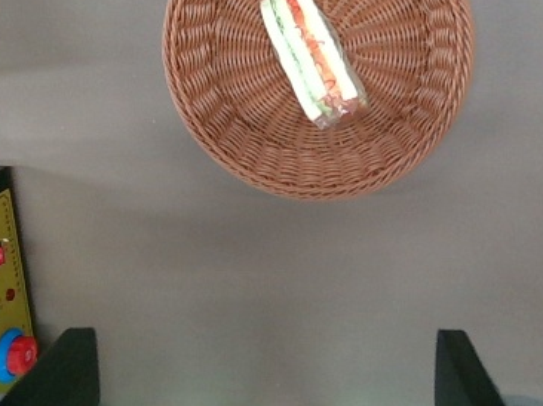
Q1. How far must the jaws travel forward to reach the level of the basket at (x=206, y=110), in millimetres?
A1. Roughly 432 mm ahead of the tips.

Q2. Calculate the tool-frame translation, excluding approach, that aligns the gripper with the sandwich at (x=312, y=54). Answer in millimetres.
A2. Move the gripper 12 mm right and 82 mm up.

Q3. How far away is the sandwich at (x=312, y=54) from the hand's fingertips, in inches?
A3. I estimate 14.2 in.

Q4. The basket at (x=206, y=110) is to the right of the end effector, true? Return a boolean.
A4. False

